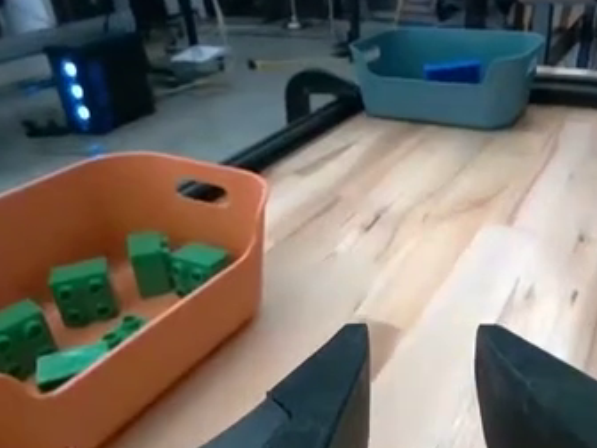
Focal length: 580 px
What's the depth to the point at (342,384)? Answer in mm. around 79 millimeters
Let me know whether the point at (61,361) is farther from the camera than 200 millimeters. yep
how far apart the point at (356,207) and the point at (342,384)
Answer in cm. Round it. around 41 centimeters
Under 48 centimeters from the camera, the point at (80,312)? yep
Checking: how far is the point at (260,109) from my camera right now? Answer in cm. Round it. around 397 centimeters
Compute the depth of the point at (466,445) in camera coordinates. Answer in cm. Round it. around 25 centimeters
